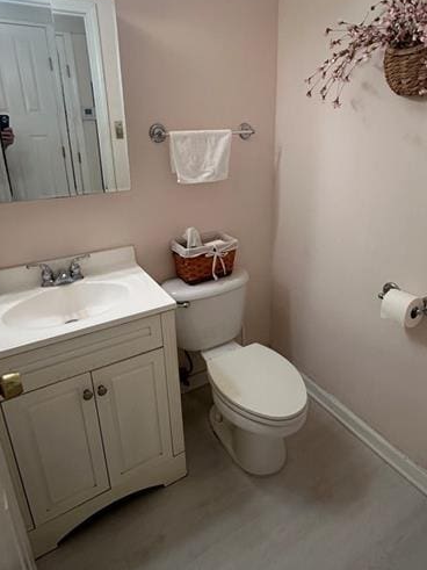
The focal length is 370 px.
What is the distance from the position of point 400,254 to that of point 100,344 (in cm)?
114

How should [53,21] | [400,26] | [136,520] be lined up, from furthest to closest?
1. [136,520]
2. [53,21]
3. [400,26]

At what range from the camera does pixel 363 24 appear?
3.98 ft

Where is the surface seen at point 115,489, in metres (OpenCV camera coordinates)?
(-0.36, 0.74, 1.48)

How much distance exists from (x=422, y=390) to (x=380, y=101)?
112 cm

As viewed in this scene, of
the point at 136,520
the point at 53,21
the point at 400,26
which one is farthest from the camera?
the point at 136,520

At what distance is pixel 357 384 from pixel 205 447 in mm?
767

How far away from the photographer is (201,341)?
1.71 meters

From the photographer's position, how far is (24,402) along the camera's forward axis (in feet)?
3.87

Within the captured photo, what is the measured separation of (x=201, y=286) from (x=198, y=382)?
2.37 ft

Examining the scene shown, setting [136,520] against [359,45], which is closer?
[359,45]

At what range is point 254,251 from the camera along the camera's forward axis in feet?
6.56

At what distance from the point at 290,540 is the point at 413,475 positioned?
0.60m

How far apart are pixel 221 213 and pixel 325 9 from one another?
3.16 feet

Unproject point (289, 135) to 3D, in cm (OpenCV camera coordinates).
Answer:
(37, -74, 172)

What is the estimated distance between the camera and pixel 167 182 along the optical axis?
5.32ft

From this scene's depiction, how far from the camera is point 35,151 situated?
133 cm

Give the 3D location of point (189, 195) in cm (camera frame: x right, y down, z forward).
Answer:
(-11, -43, 170)

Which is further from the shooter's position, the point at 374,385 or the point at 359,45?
the point at 374,385

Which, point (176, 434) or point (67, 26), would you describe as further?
point (176, 434)

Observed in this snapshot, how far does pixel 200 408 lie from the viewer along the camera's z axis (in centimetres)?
202

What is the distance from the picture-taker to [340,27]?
1.32m

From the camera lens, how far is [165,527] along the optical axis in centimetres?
149
